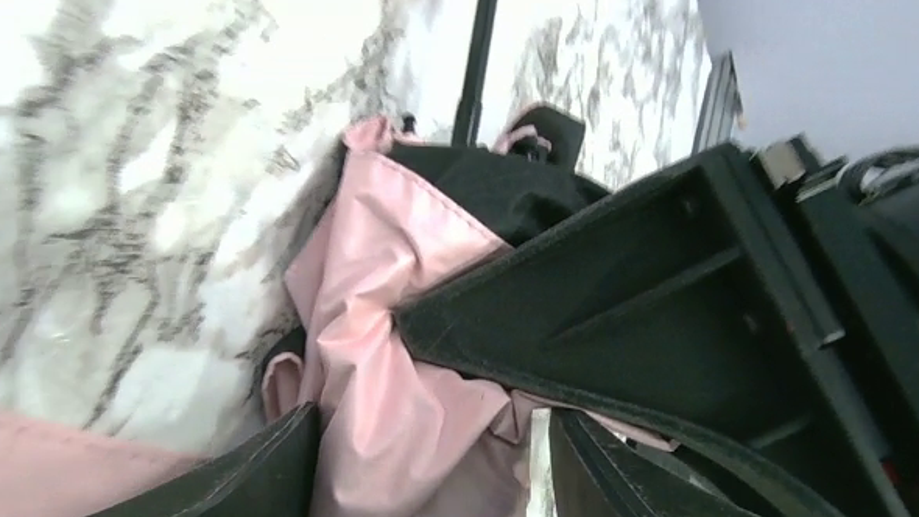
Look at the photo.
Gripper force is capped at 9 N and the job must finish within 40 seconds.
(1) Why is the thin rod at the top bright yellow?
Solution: The thin rod at the top is black, not yellow.
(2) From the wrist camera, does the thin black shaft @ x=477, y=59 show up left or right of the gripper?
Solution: right
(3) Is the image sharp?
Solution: No, the image looks rather soft and slightly blurry.
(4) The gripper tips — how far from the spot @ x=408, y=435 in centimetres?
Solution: 1.7 centimeters
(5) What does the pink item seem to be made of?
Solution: It seems to be made of a thin, smooth fabric.
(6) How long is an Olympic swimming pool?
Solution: 50 metres
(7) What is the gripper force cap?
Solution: The gripper force is capped at 9 N.
